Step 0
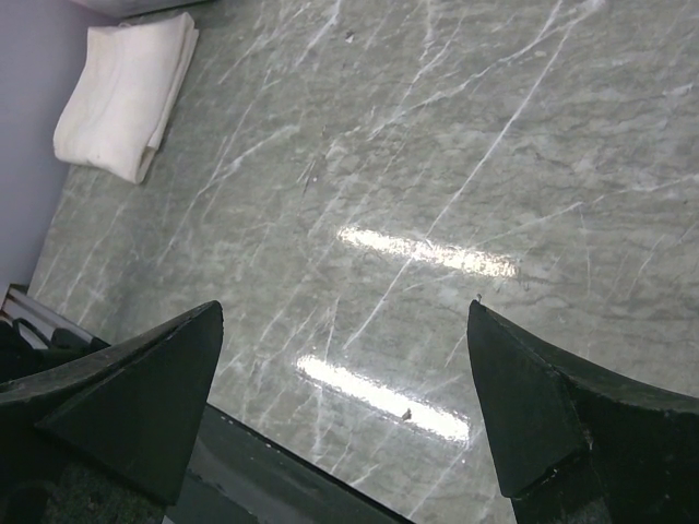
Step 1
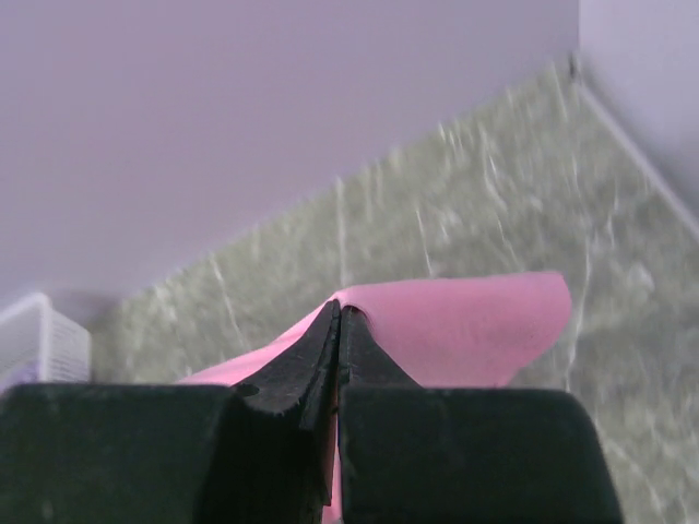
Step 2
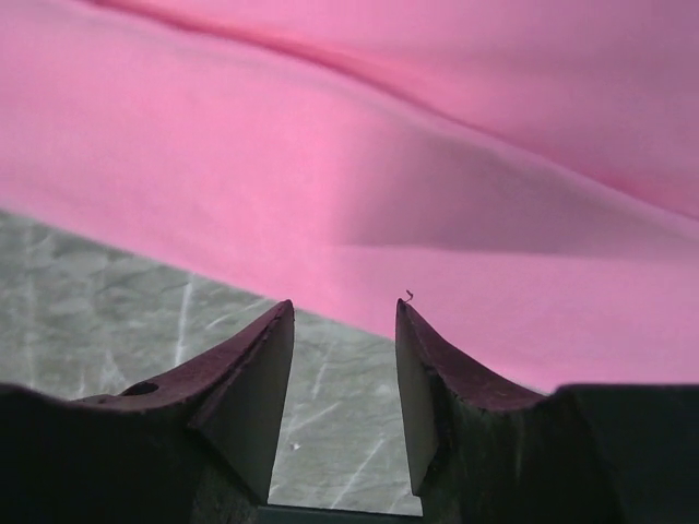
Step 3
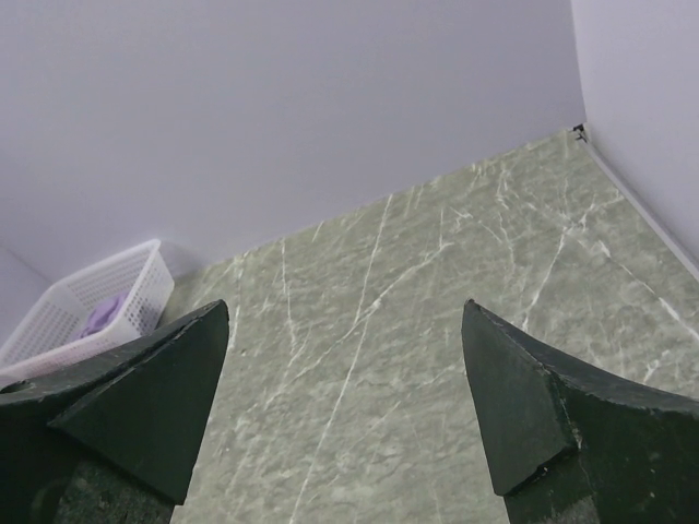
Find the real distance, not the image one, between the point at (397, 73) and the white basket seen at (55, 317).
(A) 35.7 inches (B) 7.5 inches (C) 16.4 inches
A
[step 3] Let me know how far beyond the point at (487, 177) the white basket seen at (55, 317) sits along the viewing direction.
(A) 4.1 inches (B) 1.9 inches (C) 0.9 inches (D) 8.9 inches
D
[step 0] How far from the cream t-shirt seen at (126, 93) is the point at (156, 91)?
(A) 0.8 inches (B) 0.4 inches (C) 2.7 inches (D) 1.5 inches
C
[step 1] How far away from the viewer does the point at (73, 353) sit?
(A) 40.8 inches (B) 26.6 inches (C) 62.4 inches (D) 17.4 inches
B
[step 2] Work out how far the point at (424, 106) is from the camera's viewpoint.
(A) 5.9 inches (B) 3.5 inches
A
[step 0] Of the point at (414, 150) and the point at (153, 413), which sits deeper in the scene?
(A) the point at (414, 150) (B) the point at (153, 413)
A
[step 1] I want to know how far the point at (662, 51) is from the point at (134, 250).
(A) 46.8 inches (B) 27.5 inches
B
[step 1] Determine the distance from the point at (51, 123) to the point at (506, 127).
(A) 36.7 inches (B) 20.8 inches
B
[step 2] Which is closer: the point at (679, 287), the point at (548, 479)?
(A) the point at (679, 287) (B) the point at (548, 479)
B
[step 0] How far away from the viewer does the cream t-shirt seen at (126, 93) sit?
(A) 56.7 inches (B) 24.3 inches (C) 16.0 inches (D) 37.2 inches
B
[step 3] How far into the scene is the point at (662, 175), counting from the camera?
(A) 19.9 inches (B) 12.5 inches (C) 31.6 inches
A
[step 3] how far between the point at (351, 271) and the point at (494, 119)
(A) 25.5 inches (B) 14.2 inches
B
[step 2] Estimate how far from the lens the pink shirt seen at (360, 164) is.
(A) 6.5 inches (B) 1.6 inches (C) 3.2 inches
A
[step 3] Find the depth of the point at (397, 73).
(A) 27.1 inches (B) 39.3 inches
A
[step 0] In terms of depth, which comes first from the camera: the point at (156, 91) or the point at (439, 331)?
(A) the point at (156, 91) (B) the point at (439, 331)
B
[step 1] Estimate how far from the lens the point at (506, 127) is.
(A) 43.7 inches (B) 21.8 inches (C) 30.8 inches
B
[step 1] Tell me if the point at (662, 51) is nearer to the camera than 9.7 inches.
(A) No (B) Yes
A
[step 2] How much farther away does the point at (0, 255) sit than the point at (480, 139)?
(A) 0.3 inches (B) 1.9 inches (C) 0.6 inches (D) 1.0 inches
B
